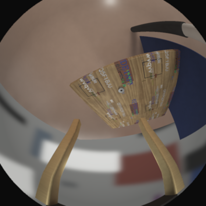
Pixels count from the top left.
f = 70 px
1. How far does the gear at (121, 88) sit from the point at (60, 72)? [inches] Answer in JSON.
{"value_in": 50.5}
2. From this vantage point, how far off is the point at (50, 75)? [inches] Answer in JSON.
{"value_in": 46.0}
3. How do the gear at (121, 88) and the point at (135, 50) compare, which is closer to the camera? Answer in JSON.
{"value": "gear at (121, 88)"}
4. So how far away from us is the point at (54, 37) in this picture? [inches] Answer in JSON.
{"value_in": 24.7}
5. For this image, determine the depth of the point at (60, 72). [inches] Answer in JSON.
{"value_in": 45.5}
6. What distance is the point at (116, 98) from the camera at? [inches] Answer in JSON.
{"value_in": 18.3}
